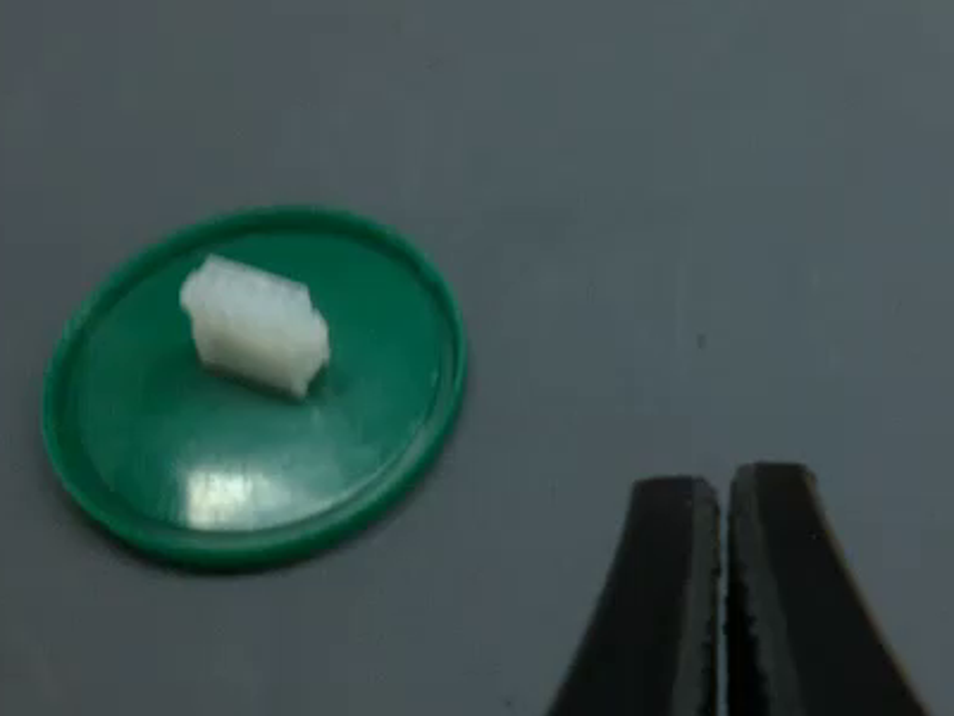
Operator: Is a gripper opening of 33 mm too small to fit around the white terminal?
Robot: no
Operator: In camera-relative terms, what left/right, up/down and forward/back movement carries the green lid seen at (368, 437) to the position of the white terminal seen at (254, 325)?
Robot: 23 mm left, 23 mm up, 0 mm back
